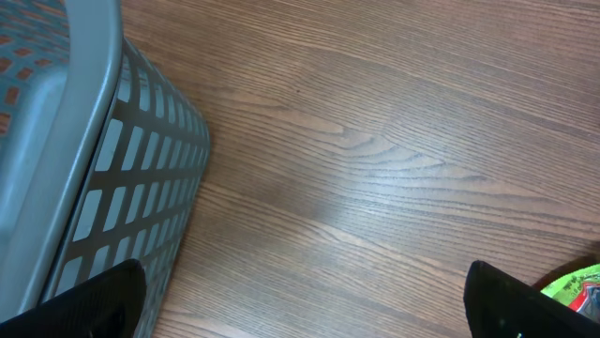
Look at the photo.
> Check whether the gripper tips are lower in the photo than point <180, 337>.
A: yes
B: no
B
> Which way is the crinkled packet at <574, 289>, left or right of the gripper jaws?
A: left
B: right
B
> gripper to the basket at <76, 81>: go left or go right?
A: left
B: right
A
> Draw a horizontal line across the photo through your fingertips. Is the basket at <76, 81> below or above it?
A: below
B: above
B
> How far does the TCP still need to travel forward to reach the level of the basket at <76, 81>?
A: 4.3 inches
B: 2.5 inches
B
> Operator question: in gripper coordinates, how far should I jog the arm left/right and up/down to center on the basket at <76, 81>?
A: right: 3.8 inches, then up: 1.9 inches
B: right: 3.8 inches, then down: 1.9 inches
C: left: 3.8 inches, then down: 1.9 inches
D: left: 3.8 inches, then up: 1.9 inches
D
